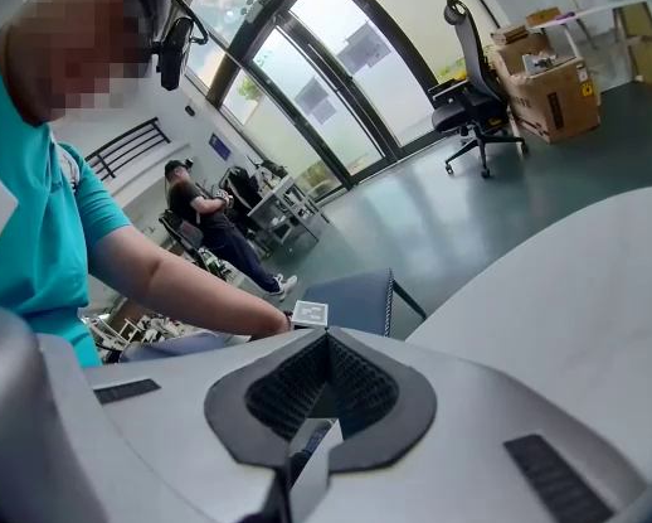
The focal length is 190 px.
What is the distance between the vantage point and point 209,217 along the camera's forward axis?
4.343 feet

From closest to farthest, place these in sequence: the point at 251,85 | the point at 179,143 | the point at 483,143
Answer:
the point at 483,143, the point at 251,85, the point at 179,143

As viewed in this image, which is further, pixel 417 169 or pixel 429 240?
pixel 417 169

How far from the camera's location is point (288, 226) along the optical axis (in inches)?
104.45

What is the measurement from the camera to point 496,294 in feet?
0.40

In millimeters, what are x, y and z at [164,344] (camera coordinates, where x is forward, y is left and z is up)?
(358, 372, -205)

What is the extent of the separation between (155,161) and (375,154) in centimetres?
346.2

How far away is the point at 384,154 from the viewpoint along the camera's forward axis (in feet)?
6.78

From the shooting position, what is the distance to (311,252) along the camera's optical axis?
6.959 feet

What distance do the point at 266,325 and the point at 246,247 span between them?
1.32 metres

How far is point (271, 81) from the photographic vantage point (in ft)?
5.72

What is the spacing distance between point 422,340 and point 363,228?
160.4 centimetres

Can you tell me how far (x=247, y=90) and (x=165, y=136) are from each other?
2062mm

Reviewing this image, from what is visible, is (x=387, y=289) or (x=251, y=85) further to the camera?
(x=251, y=85)

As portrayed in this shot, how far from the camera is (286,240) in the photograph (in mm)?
2740

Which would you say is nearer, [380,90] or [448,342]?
[448,342]

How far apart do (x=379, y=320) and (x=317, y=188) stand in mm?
2774

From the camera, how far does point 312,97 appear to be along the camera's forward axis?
179.9 cm

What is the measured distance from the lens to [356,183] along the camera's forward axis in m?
2.54

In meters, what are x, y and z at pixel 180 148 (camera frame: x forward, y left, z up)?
(2.537, 2.612, 1.919)

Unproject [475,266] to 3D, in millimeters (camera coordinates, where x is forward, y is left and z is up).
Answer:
(763, -694, -42)

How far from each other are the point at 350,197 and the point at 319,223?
55.2cm

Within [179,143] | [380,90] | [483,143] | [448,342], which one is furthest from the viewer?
[179,143]
